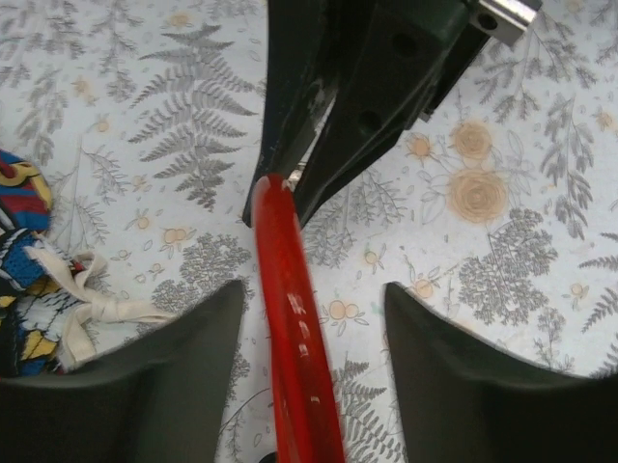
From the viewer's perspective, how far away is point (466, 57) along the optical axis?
0.146m

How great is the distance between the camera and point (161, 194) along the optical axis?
12.30 inches

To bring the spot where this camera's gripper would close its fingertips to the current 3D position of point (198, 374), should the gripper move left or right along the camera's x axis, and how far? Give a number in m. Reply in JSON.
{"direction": "left", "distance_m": 0.026}

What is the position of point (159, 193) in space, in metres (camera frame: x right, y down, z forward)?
(-0.111, -0.028, 0.313)

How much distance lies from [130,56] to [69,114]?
68 millimetres

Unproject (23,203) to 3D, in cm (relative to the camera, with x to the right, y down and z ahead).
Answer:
(-19.9, -2.0, 29.3)

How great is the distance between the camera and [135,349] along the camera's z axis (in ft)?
0.281

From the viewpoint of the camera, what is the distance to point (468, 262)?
28.2 cm

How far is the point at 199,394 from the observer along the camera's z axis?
94 mm

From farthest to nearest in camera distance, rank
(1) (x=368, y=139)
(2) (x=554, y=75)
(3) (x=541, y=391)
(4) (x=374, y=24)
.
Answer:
(2) (x=554, y=75)
(1) (x=368, y=139)
(4) (x=374, y=24)
(3) (x=541, y=391)

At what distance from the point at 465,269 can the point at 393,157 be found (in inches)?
3.73

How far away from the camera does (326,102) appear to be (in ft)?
0.586

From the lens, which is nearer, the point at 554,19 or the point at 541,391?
the point at 541,391

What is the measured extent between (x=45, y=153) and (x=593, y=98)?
41.8 centimetres

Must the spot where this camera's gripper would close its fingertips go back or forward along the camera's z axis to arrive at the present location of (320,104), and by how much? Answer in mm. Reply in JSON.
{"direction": "forward", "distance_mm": 22}

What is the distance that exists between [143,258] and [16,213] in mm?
86

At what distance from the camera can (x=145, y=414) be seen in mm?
66

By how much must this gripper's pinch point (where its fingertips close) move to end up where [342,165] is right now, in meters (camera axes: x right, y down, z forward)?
(0.011, -0.045, 0.006)

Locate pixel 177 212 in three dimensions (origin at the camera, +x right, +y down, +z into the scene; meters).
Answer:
(-0.097, -0.014, 0.308)

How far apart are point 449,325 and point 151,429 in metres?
0.069

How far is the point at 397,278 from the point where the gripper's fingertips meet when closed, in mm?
148

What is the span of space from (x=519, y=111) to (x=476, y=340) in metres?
0.267

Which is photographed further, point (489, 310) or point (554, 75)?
point (554, 75)

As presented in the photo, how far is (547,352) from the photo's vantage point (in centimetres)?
26.5

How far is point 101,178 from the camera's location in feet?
1.047

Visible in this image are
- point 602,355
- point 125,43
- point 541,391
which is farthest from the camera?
point 125,43

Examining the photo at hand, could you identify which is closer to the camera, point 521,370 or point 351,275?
point 521,370
